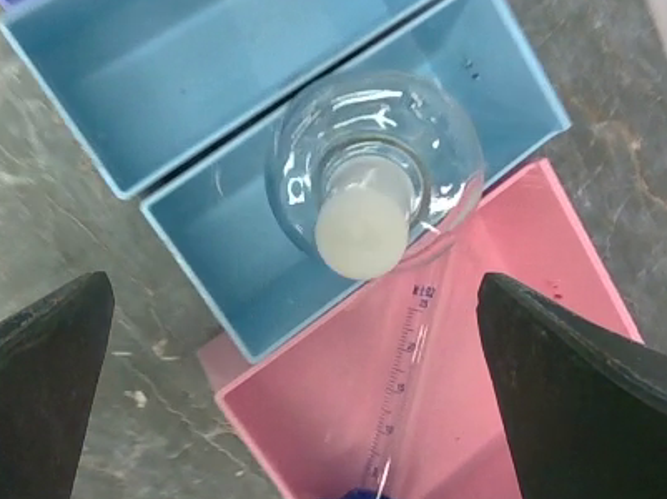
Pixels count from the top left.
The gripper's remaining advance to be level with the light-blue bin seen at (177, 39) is 17.0 centimeters.
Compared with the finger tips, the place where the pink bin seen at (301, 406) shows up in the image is lower.
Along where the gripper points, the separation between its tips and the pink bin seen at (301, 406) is 5.0 centimeters.
